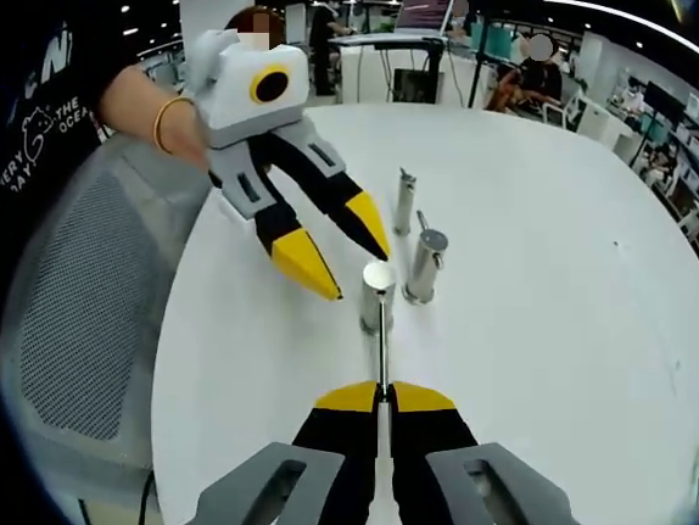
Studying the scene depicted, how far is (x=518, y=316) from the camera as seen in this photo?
0.610ft

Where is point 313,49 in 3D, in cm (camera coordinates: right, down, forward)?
(-59.0, -301.5, 271.0)

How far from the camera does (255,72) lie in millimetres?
112

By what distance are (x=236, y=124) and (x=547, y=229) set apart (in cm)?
33.9

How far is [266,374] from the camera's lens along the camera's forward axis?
0.171 meters

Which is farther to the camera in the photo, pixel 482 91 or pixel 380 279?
pixel 482 91

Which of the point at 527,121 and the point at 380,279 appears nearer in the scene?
the point at 380,279

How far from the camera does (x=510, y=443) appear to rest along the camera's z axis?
0.122 meters

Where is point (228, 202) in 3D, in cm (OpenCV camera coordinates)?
(-7.5, -3.7, 14.4)

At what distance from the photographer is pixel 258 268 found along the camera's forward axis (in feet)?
0.764

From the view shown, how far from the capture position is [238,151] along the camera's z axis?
15.2 centimetres

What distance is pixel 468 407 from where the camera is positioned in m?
0.146

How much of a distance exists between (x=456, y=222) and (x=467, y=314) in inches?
4.37

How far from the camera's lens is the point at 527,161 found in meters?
0.357

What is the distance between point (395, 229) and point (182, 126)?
22.8 cm

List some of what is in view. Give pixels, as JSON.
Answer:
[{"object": "cotter pin", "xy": [381, 335]}]

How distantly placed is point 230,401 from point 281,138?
19.6 centimetres

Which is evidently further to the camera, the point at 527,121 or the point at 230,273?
the point at 527,121
